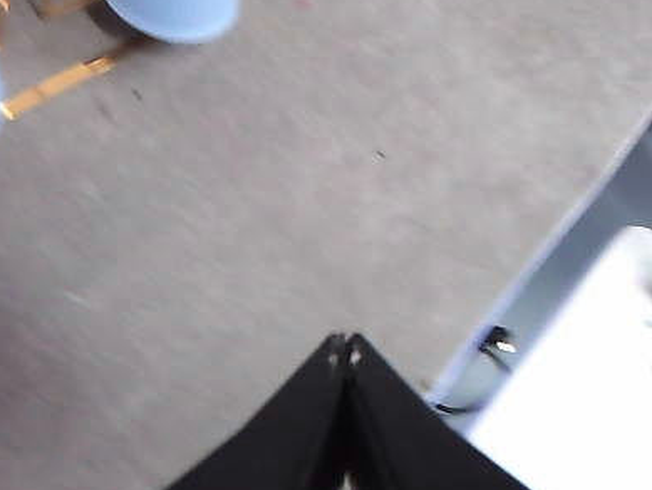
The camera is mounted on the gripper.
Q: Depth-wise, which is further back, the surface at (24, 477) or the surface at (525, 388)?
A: the surface at (525, 388)
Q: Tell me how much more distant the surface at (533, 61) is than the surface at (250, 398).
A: 21.2 centimeters
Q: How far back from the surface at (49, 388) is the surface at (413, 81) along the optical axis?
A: 18.5 centimeters
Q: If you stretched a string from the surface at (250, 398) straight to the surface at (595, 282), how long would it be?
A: 26.7 centimeters
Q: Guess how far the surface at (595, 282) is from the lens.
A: 53.6 centimeters
